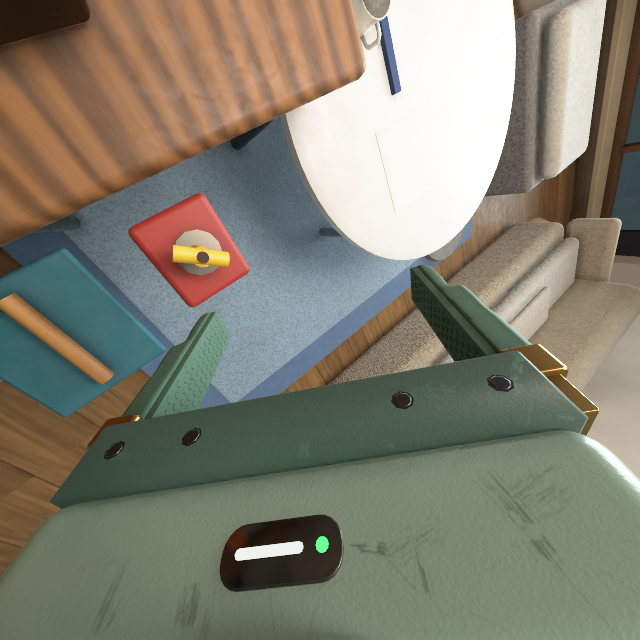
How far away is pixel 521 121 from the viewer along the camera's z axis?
1.563 metres

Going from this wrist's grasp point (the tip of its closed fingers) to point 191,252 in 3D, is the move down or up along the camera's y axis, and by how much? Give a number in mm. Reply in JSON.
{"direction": "up", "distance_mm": 81}

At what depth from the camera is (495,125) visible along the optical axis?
1.107 m

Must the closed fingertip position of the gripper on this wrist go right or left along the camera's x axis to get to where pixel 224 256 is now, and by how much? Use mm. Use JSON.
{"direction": "left", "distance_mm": 131}

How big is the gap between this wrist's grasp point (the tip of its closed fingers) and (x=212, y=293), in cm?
33.1

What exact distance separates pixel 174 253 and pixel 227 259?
0.066 metres

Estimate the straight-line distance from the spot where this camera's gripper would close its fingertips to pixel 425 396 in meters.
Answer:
0.102

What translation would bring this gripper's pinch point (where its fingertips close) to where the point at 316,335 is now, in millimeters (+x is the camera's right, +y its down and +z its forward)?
(-18, 104, 1454)

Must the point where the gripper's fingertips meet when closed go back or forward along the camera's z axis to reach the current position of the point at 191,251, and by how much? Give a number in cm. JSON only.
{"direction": "forward", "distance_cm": 19.5}

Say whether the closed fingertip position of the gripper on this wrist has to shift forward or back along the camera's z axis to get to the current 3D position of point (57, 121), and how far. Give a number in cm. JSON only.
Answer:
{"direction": "forward", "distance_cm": 18.7}

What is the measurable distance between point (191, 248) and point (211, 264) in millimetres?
31

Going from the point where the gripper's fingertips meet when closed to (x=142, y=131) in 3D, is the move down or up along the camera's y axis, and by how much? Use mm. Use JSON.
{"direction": "up", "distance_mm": 267}

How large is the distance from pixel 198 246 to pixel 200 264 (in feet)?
0.084

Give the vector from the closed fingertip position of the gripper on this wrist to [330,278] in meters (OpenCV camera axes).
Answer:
(0.065, -0.234, 1.383)

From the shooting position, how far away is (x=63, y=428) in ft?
3.605

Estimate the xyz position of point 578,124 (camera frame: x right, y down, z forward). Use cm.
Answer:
(155.6, -117.7, 157.8)

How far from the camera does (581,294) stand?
2083 millimetres

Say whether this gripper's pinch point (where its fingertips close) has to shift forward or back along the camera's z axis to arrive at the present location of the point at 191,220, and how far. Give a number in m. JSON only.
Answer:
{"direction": "forward", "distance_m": 0.234}

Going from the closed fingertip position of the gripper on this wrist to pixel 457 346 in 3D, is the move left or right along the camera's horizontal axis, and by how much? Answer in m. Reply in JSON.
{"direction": "right", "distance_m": 0.056}

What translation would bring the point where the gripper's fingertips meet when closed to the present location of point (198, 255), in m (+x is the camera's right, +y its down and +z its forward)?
(-0.159, -0.077, 0.198)
